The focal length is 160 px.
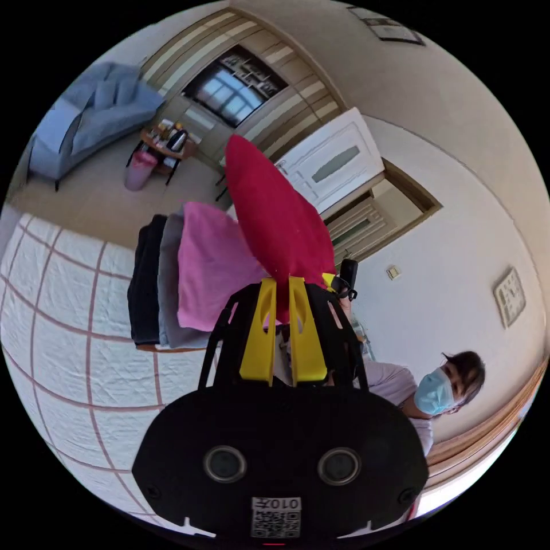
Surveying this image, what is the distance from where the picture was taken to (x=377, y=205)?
7.714 feet

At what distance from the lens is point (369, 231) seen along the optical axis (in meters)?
2.40

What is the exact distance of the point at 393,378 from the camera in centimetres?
54.2

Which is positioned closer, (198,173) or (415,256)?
(415,256)

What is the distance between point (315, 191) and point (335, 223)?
144.0 cm

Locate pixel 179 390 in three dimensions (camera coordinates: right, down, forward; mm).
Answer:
(-318, 355, 387)

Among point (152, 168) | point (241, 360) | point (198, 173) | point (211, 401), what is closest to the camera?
point (211, 401)

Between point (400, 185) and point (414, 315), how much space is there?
1487 millimetres

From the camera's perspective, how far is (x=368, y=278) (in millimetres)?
1401

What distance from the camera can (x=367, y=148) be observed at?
122.0cm

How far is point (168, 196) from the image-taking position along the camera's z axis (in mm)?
1355

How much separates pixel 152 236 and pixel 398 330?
1716 mm

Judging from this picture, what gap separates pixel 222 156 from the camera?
2.15 m

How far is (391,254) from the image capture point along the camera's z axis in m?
1.27

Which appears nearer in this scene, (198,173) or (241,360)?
(241,360)

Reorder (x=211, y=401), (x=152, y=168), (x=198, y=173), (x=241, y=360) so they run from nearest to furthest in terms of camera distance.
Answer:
1. (x=211, y=401)
2. (x=241, y=360)
3. (x=152, y=168)
4. (x=198, y=173)

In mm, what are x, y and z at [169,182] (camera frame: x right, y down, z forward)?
(-1260, -1150, 1419)

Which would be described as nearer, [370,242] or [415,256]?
[415,256]

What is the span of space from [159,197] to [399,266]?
95.95 inches

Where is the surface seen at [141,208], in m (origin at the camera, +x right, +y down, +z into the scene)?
(-1.236, -0.656, 1.050)

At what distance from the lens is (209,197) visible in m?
1.92

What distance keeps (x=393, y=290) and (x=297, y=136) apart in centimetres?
279.0

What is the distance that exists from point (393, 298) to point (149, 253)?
1648mm
